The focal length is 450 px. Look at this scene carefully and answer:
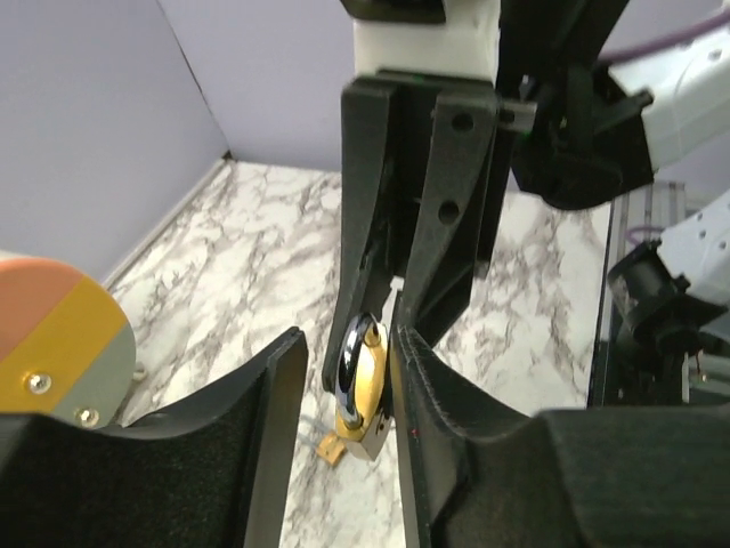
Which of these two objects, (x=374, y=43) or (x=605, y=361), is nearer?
(x=374, y=43)

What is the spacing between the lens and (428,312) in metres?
0.192

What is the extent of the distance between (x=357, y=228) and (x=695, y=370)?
0.475m

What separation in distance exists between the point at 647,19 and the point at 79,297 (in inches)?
27.88

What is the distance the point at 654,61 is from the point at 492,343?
350mm

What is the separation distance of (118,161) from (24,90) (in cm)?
15.8

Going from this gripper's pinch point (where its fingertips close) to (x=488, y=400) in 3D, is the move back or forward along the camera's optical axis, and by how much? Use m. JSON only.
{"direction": "back", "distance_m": 0.066}

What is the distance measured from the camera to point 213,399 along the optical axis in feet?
0.278

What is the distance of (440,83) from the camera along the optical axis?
0.170 m

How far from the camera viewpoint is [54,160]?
2.102ft

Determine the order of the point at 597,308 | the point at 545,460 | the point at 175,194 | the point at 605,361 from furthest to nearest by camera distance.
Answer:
the point at 175,194 > the point at 597,308 > the point at 605,361 > the point at 545,460

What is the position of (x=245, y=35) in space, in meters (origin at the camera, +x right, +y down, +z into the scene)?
(-0.204, -0.404, 0.734)

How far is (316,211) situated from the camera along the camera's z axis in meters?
0.758

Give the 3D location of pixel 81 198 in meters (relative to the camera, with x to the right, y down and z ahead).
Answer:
(-0.446, -0.127, 0.687)

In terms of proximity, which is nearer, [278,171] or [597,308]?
[597,308]

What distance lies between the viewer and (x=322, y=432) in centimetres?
50.0

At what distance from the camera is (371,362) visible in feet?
0.567

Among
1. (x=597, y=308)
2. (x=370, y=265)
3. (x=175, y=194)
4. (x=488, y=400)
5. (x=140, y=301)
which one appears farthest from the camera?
(x=175, y=194)

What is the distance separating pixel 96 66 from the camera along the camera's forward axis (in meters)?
0.670

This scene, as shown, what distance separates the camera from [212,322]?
636mm

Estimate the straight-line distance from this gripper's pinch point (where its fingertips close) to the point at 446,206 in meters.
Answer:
0.064

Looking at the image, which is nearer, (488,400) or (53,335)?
(488,400)

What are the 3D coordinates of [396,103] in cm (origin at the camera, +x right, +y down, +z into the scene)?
(1.0, -6.8, 17.1)

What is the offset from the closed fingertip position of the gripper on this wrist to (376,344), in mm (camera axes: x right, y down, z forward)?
(10, 6, 25)

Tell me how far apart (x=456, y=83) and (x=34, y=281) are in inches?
17.74

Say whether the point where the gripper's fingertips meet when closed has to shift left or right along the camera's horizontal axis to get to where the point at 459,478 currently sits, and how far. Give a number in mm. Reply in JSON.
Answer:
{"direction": "right", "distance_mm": 17}

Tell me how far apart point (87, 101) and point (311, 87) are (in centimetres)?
34.6
